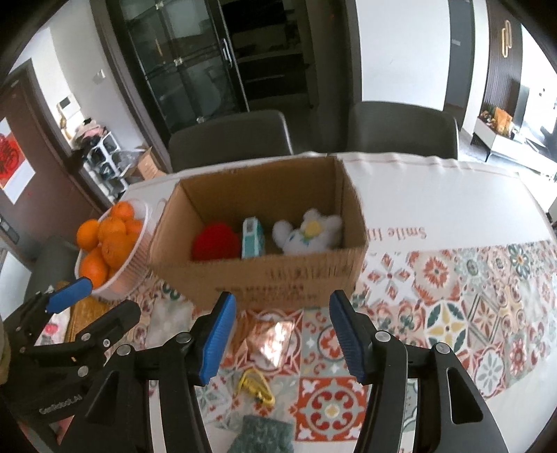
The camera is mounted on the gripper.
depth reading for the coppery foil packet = 0.261m
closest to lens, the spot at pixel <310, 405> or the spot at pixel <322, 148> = the spot at pixel <310, 405>
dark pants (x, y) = dark pants not found
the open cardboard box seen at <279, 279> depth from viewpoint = 0.213m
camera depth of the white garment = no white garment visible
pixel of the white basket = <136, 265>
